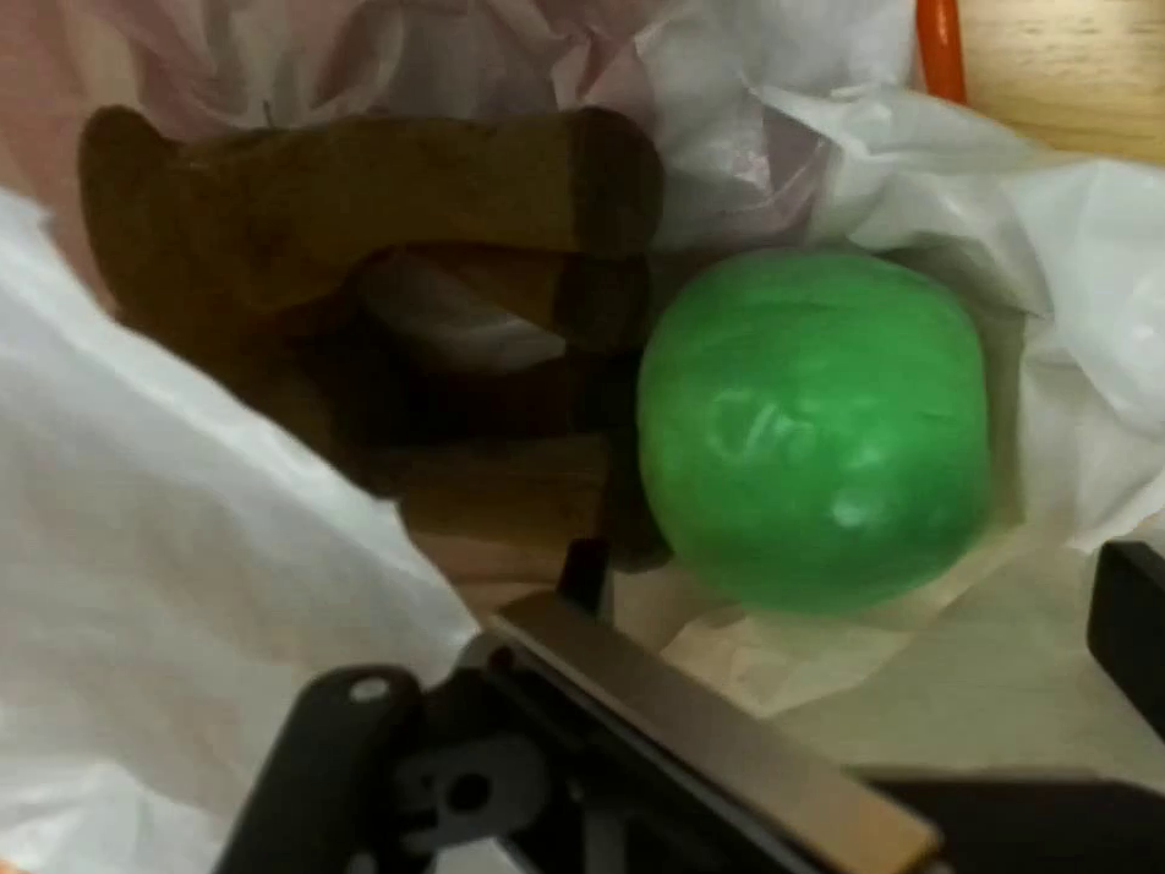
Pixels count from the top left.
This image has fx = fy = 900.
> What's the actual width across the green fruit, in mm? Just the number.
68
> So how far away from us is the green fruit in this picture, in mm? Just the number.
164
